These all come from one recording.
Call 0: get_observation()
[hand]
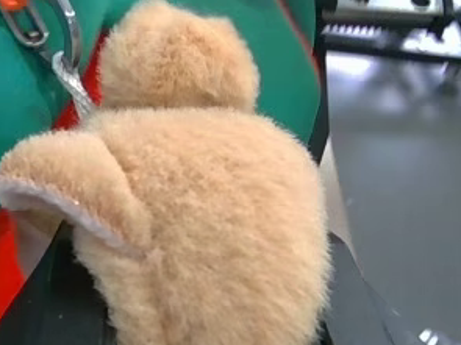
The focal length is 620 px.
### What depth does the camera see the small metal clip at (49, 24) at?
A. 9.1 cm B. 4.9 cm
A

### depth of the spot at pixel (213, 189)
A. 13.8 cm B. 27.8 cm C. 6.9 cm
C

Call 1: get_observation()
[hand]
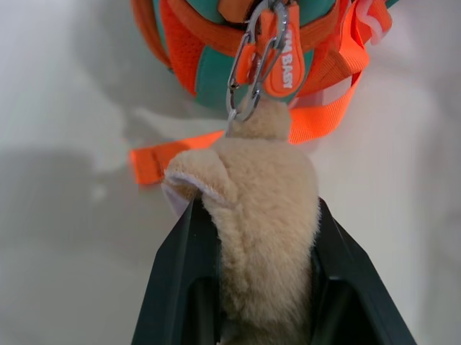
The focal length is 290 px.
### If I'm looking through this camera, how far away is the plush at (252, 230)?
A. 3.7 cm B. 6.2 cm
B

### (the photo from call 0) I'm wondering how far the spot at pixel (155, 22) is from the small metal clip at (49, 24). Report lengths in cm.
1.6 cm

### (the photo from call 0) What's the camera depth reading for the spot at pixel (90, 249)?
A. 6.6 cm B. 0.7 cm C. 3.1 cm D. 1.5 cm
A

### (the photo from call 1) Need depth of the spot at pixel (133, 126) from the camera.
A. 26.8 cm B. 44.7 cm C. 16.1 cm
C

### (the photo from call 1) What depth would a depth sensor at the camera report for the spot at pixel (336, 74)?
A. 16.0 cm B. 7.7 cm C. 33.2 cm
A

